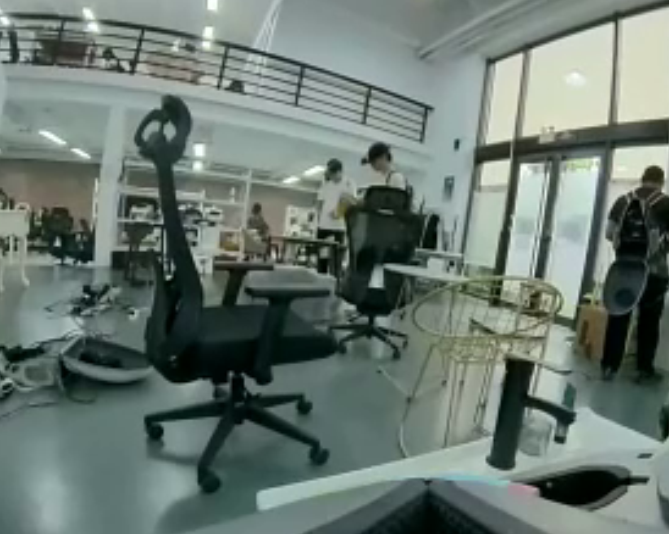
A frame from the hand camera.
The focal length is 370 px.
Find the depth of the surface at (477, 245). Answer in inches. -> 216.9 in or so.
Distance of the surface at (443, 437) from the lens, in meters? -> I'd estimate 1.392 m.
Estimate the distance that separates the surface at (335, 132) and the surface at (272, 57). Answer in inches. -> Straight line: 60.0 in.
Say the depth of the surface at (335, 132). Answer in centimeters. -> It's about 579.5 cm away.
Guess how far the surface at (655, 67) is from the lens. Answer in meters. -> The surface at (655, 67) sits about 3.030 m away.
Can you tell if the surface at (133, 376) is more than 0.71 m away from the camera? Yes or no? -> yes
